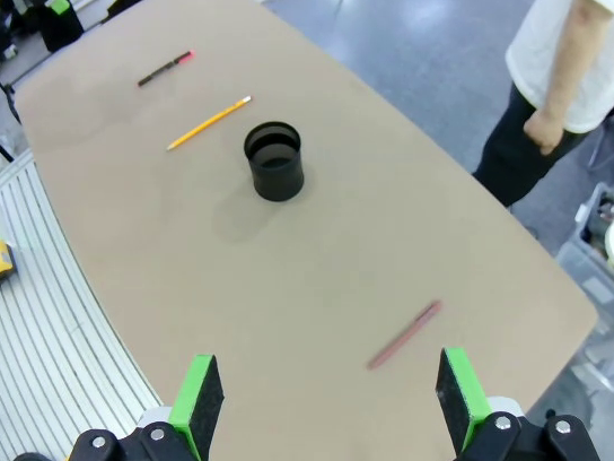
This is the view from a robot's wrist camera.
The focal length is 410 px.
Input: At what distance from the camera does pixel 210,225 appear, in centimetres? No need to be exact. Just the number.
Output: 63
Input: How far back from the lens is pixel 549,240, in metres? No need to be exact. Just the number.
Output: 1.55
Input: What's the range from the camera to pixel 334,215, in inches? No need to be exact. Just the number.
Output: 25
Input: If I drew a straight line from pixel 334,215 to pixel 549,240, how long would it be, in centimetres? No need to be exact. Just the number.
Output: 135
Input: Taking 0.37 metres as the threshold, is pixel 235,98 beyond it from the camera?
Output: Yes
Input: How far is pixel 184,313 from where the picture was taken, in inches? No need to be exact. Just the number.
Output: 23
